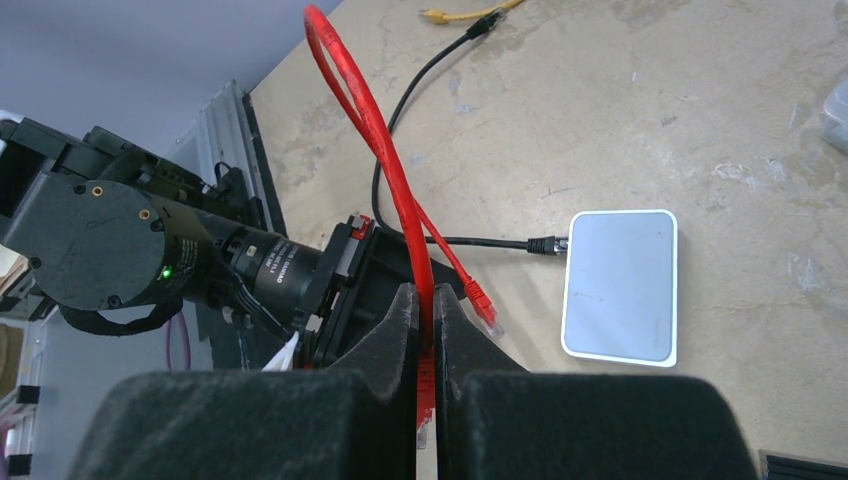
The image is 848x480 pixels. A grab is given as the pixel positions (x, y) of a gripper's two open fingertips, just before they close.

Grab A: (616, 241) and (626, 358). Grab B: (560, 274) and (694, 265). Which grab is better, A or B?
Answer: B

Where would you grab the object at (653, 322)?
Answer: [[559, 281], [694, 293]]

